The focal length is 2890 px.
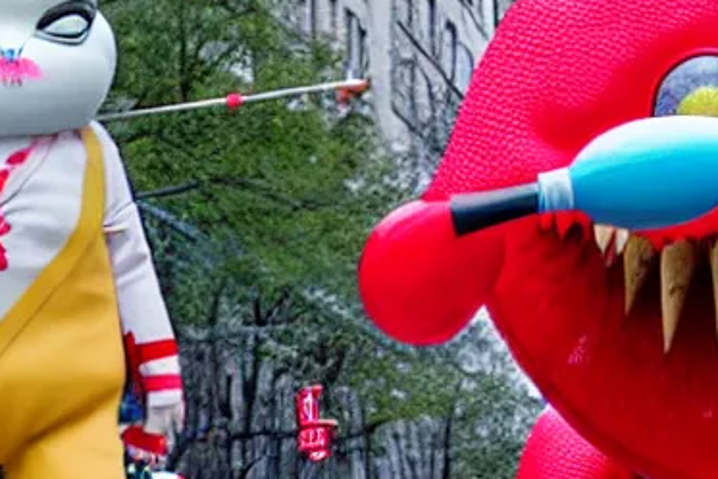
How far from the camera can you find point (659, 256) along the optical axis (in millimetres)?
13212

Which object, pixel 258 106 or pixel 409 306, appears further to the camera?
pixel 258 106

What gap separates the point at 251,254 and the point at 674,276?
1929 cm

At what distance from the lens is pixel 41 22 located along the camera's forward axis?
11.5 m

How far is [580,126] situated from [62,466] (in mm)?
2926

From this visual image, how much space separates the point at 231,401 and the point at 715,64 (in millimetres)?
33807

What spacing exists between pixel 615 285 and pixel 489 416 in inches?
1363

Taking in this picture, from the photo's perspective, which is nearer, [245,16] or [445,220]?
[445,220]

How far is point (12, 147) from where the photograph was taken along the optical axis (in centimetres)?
1152

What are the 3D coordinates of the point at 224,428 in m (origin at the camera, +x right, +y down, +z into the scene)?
(-1.73, 2.42, 37.04)

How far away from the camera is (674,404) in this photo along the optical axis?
1358 cm

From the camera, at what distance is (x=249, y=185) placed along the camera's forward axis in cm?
2883

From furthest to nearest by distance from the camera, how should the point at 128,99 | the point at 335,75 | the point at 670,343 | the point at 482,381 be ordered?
1. the point at 482,381
2. the point at 335,75
3. the point at 128,99
4. the point at 670,343

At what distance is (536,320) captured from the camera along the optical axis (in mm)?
13568

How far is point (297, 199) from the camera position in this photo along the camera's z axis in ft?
100

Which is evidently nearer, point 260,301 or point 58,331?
point 58,331

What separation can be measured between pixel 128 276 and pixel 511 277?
7.89 feet

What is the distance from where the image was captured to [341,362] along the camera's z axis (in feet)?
132

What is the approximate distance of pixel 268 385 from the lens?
4783 cm

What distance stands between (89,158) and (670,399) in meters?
3.35

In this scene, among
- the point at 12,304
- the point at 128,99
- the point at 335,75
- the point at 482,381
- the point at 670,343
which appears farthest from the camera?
the point at 482,381

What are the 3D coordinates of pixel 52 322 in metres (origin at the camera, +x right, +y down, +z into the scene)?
(-1.22, 0.33, 11.51)

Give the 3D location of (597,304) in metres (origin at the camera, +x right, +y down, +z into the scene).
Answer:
(1.13, 0.31, 13.64)
